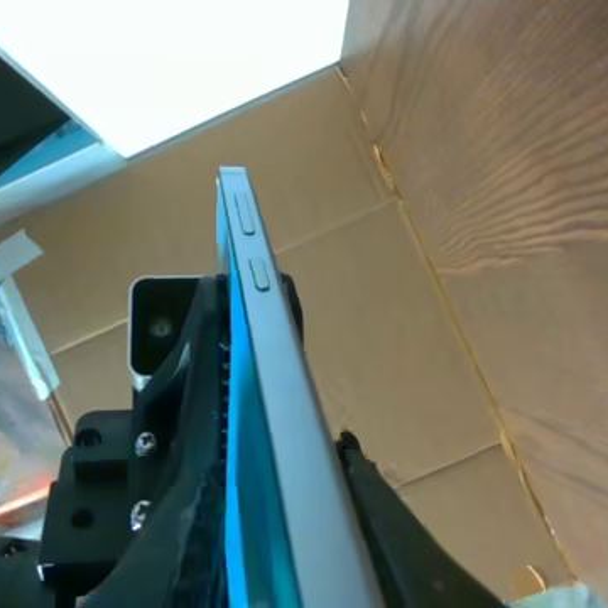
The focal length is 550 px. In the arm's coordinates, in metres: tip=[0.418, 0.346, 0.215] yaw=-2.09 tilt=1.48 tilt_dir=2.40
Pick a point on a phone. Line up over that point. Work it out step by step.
Phone: pixel (266, 372)
Where the gripper would land: right of the picture
Offset right in the picture ~ -0.021 m
Offset up in the picture ~ -0.002 m
Picture right, in the arm's axes = (cos(yaw), sin(yaw)) = (cos(-2.09), sin(-2.09)) = (-0.496, -0.868)
Picture up, in the arm's axes = (-sin(yaw), cos(yaw)) = (0.868, -0.496)
Move = offset right * picture right + offset up * picture up = -0.021 * (-0.496, -0.868) + (-0.002) * (0.868, -0.496) = (0.009, 0.019) m
Goal = tip + move = (0.418, 0.346) + (0.009, 0.019) = (0.427, 0.365) m
Length of the move = sqrt(0.009**2 + 0.019**2) = 0.021 m
Lined up before the move (within 0.02 m)? 0.021 >= 0.02, so no
